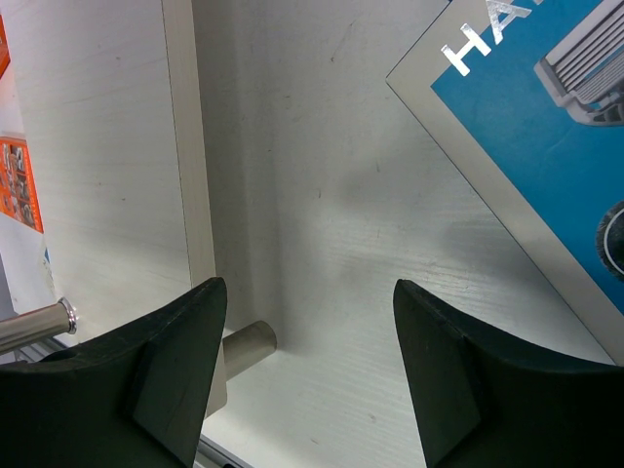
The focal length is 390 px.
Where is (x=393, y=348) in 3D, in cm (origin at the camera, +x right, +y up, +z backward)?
(4.4, -6.1, -20.2)

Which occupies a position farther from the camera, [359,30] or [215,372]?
[215,372]

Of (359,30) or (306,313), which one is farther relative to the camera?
(306,313)

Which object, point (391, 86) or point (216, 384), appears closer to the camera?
point (391, 86)

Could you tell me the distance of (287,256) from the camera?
0.777 ft

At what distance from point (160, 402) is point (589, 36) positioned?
0.144 meters

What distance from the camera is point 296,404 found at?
259 mm

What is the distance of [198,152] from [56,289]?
22.5 cm

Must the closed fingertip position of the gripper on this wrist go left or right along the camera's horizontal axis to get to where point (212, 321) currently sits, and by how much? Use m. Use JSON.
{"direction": "left", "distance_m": 0.031}

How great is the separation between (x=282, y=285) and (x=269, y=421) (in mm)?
113

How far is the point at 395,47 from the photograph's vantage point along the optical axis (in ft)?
0.553

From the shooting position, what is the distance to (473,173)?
12.8cm

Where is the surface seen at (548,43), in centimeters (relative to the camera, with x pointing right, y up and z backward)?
(6.8, 5.4, -10.8)

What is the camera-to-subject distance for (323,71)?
7.63 inches

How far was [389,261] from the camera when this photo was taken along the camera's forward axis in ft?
0.634

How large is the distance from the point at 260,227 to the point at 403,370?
119 mm

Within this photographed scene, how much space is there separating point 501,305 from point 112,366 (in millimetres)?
151

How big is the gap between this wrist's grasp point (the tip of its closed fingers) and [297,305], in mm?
94

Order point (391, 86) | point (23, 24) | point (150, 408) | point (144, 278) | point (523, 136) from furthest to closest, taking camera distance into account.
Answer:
1. point (23, 24)
2. point (144, 278)
3. point (391, 86)
4. point (523, 136)
5. point (150, 408)

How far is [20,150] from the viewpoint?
42.3 centimetres

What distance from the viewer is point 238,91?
0.233 m

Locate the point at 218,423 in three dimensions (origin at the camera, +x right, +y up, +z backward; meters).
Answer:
(-0.078, -0.164, -0.327)

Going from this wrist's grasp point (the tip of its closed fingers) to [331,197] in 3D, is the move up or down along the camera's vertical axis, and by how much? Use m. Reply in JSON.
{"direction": "up", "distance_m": 0.038}

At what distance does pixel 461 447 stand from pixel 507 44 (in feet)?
0.363

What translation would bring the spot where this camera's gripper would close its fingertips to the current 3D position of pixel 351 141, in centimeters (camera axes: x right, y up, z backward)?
(2.4, 6.4, -4.3)

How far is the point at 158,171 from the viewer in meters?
0.190

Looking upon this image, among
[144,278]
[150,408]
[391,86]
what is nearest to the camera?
[150,408]
